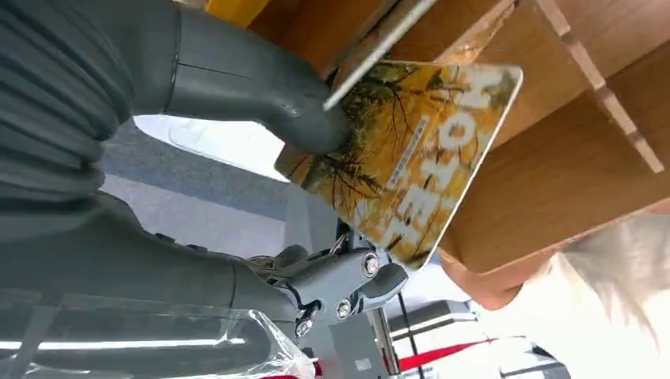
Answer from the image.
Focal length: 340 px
**Question:** I need to know which is nearer the camera, the spot at <453, 298> or the spot at <309, 221>.
**Answer:** The spot at <309, 221>.

**Question:** What distance separates the spot at <630, 268> from the camera?
**Answer:** 0.512 m.

**Question:** The spot at <630, 268> to the spot at <309, 221>, how far?
**Answer:** 0.859 m.

